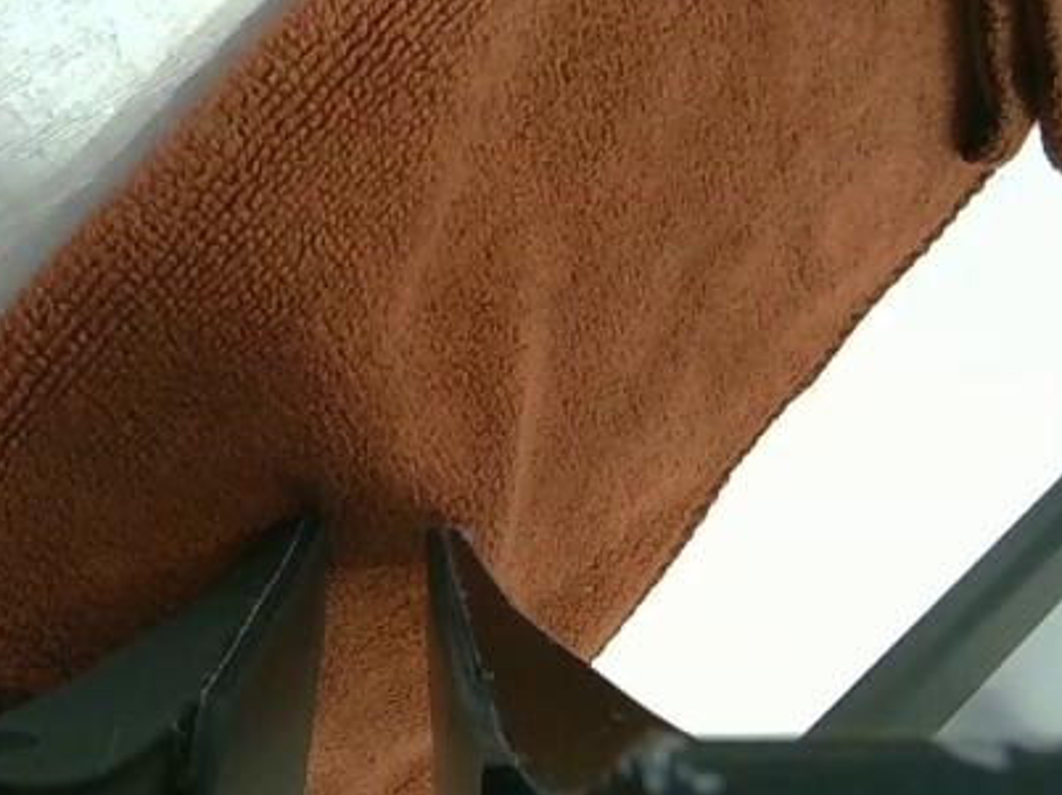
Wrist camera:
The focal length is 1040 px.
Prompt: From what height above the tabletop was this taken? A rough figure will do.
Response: It's 10 cm up.

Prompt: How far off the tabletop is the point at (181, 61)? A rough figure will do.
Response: It's 0 cm up.

